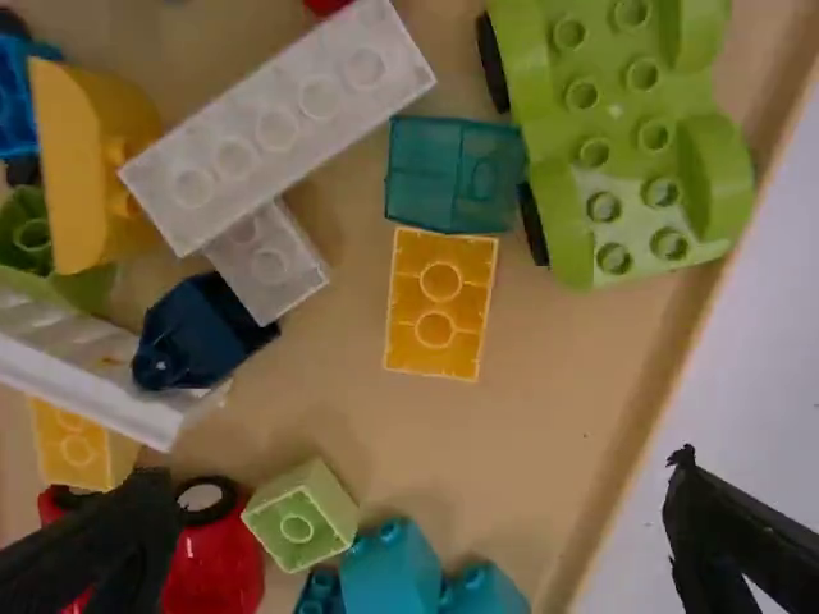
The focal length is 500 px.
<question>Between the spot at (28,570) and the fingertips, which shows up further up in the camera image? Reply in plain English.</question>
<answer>In the camera image, the fingertips appear further up.</answer>
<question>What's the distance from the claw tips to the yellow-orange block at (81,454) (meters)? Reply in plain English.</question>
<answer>My estimate: 0.172 m.</answer>
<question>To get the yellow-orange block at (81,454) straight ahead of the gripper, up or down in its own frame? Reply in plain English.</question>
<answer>Shift down.</answer>
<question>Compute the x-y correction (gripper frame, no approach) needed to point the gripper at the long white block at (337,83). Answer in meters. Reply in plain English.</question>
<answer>It's 0.025 m left and 0.069 m up in the gripper's frame.</answer>
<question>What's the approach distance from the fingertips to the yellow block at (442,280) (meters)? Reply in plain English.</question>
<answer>0.078 m forward.</answer>
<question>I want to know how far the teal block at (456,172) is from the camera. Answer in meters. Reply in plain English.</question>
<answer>I'd estimate 0.155 m.</answer>
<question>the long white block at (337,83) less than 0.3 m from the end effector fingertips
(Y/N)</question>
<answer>Y</answer>
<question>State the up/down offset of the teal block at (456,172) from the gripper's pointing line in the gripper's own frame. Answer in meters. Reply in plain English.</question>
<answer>Should be 0.043 m up.</answer>
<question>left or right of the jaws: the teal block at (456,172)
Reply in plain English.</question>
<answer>right</answer>
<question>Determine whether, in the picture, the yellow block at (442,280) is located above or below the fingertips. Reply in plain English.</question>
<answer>The yellow block at (442,280) appears above the fingertips in the picture.</answer>
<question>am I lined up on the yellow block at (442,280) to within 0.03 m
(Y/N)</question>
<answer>Y</answer>
